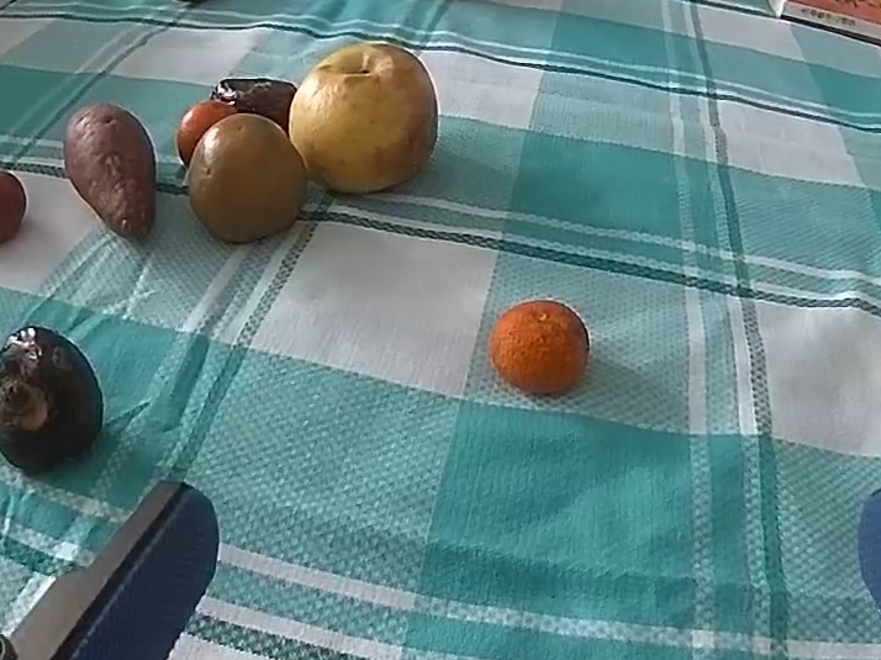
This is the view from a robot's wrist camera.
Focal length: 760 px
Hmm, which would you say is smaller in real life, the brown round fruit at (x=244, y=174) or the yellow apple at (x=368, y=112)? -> The brown round fruit.
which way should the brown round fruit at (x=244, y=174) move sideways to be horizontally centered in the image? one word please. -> Right.
